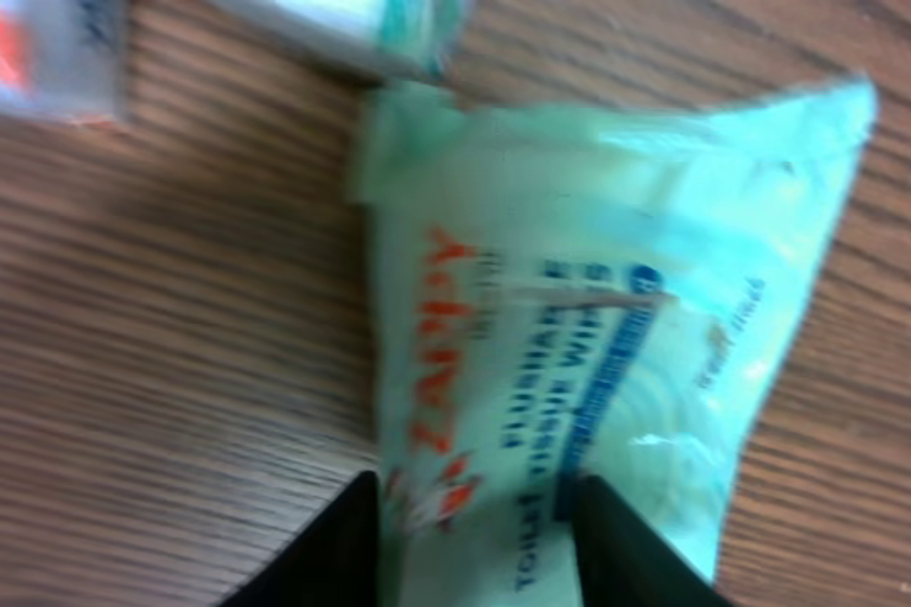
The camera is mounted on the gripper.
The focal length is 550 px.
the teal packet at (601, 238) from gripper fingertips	5 cm
